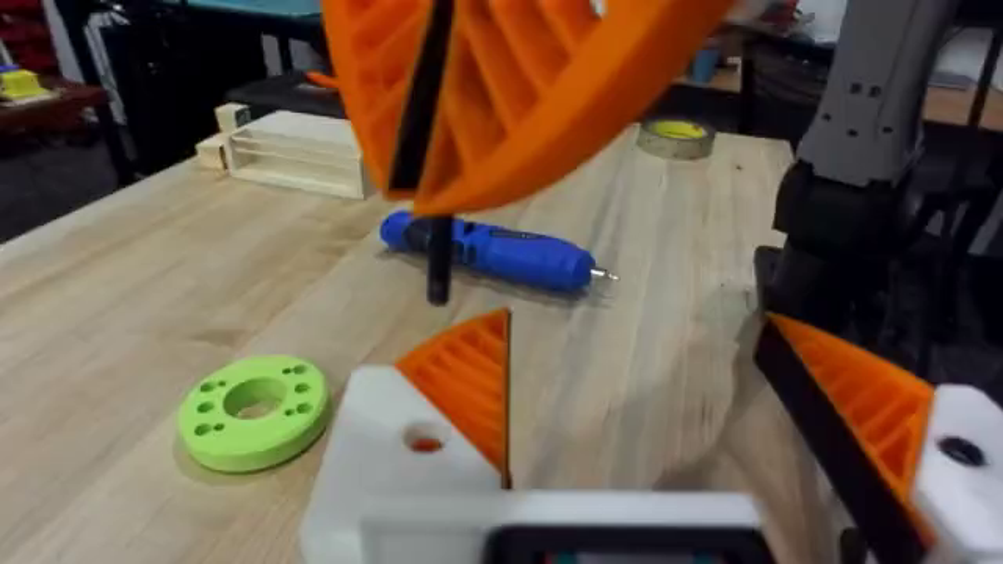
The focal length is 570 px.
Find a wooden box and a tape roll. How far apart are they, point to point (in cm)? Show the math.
Wooden box: at (298, 152), depth: about 66.6 cm
Tape roll: at (676, 140), depth: about 79.2 cm
Gap across the image: about 48.2 cm
Depth gap = 79.2 - 66.6 = 12.6 cm
Distance = sqrt(gap across the image^2 + depth gap^2) = sqrt(48.2^2 + 12.6^2) = 49.8 cm
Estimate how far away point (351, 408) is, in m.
0.120
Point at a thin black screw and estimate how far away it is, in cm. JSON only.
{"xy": [439, 257], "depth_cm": 12.0}
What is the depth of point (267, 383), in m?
0.378
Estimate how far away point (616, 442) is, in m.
0.366
